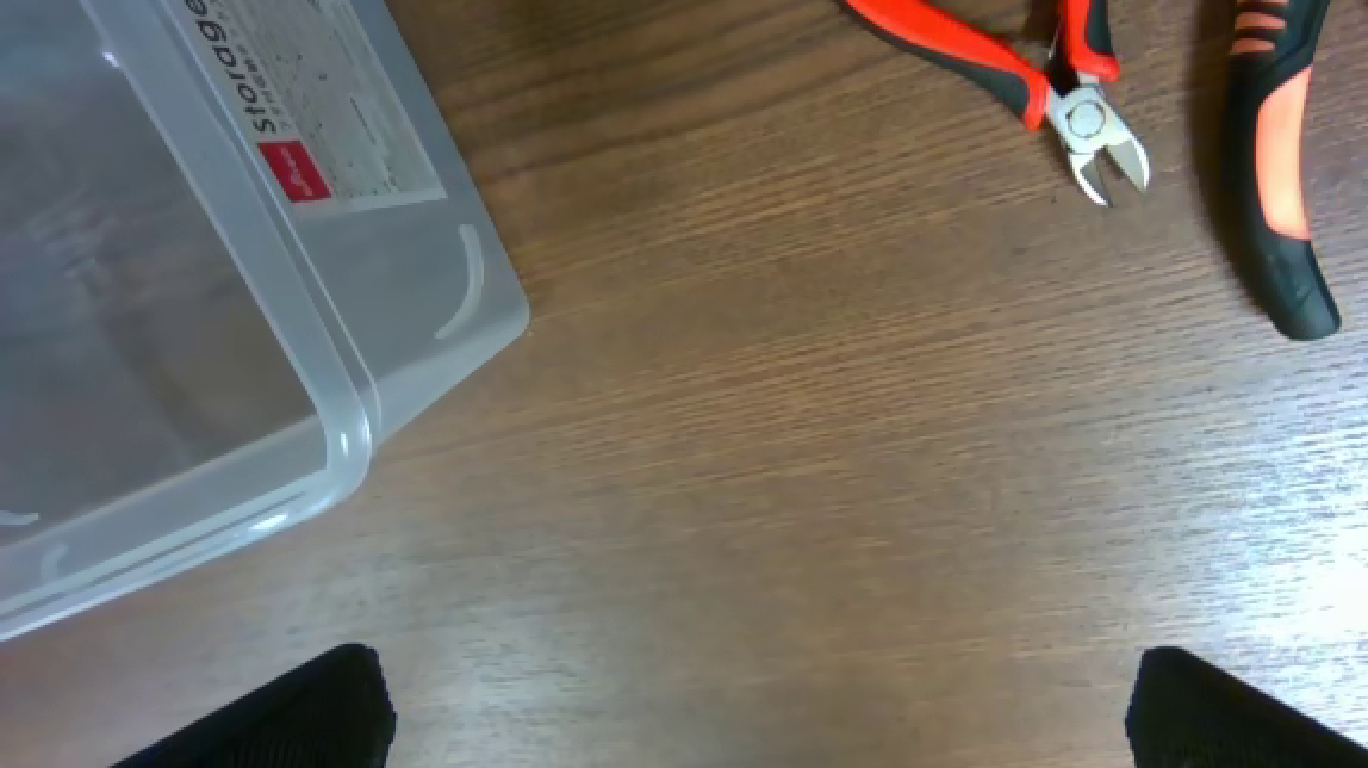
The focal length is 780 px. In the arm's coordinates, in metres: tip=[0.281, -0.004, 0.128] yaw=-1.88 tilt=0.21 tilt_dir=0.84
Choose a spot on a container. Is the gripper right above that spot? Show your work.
Container: at (263, 287)
Going straight down, the gripper lands at: (849, 362)
Offset right in the image: about -0.096 m
Offset up in the image: about 0.038 m
Image right, in the arm's axes = (cos(yaw), sin(yaw)) = (cos(-1.88), sin(-1.88)) = (-0.304, -0.953)
Image up, in the arm's axes = (-sin(yaw), cos(yaw)) = (0.953, -0.304)
Move = offset right * image right + offset up * image up = -0.096 * (-0.304, -0.953) + 0.038 * (0.953, -0.304) = (0.065, 0.080) m
Goal = tip + move = (0.281, -0.004) + (0.065, 0.080) = (0.346, 0.076) m
Length of the move = sqrt(0.065^2 + 0.080^2) = 0.103 m
Lined up (within 0.02 m)? 0.103 >= 0.02, so no
